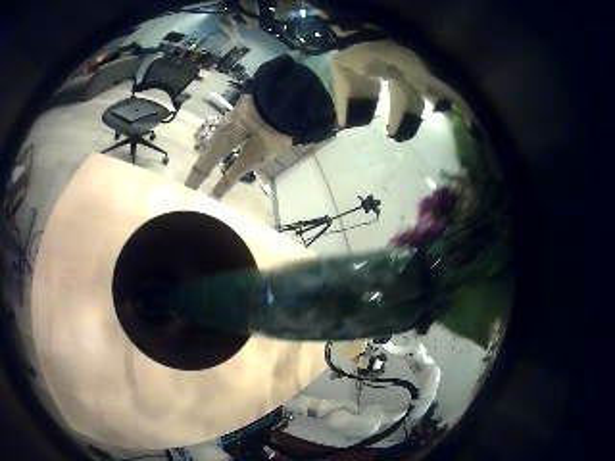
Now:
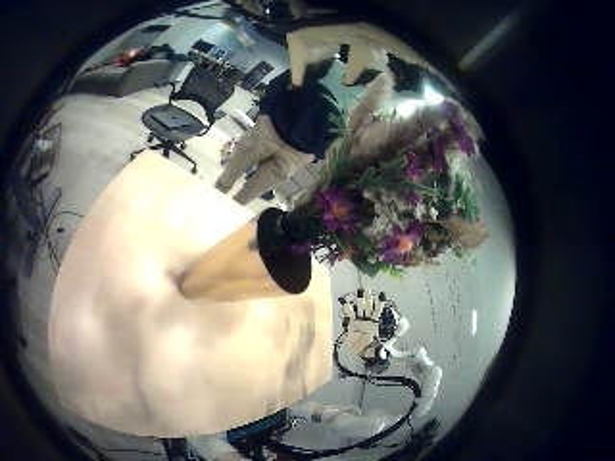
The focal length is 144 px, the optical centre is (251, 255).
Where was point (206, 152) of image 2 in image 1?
[178, 139]
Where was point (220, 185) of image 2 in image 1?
[196, 171]
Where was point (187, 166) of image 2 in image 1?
[156, 157]
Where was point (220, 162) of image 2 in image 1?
[193, 147]
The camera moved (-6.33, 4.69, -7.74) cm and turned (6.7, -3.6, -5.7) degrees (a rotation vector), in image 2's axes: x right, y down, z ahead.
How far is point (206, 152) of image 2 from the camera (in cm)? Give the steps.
Match in image 1: (178, 139)
Lens distortion: too large to triangulate
Depth ≈ 166.1 cm
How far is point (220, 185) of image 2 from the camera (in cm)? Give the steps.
Match in image 1: (196, 171)
Lens distortion: too large to triangulate
Depth ≈ 118.9 cm
